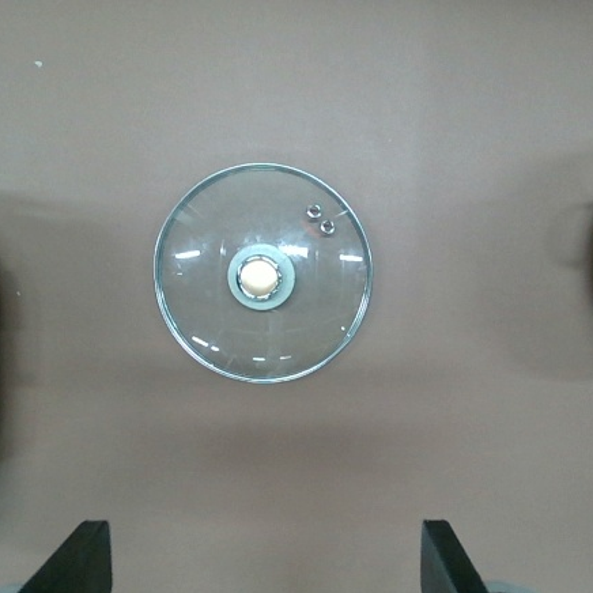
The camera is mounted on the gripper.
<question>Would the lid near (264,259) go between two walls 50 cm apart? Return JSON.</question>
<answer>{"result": true}</answer>
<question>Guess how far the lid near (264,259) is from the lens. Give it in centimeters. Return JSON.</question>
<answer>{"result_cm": 53.8}</answer>
